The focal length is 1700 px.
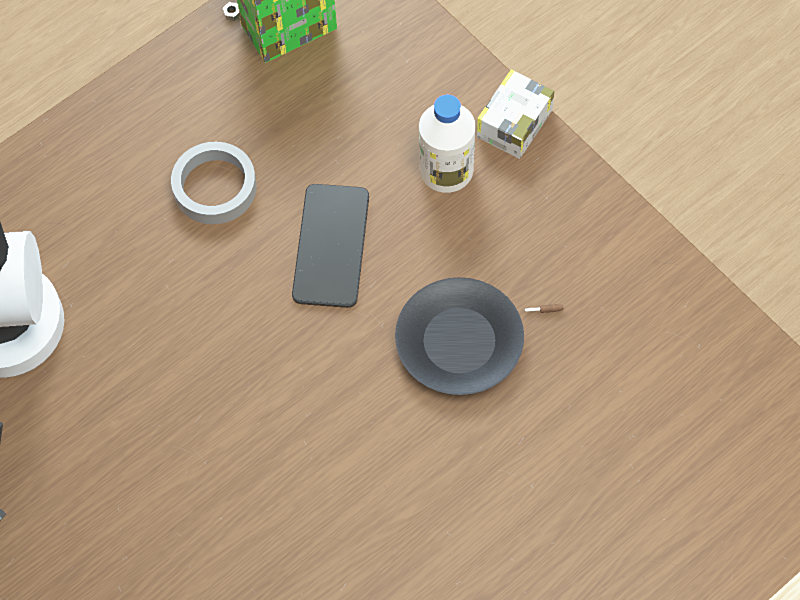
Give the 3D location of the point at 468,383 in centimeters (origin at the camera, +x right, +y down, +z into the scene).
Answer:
(7.6, 9.3, 190.2)

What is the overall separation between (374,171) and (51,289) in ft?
1.328

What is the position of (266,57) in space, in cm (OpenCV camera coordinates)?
(-16.4, -29.8, 209.7)

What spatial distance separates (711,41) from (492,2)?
413 mm

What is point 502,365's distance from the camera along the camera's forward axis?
75.19 inches

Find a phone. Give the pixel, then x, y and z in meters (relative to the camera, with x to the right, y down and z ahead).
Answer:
(331,246), at (-0.080, -0.062, 1.985)

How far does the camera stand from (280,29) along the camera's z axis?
2063 millimetres

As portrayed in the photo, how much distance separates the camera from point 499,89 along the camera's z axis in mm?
2031

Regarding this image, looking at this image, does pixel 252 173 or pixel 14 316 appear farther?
pixel 252 173

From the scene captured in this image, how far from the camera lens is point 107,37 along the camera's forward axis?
10.422 feet

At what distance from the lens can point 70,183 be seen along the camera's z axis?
80.21 inches

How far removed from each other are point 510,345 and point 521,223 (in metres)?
0.164

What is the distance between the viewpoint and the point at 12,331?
189.4 centimetres

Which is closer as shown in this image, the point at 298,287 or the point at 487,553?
the point at 487,553

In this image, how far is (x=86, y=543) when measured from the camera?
72.57 inches

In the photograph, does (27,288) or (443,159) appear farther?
(443,159)

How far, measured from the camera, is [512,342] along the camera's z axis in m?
1.922

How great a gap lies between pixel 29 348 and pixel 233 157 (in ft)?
1.096
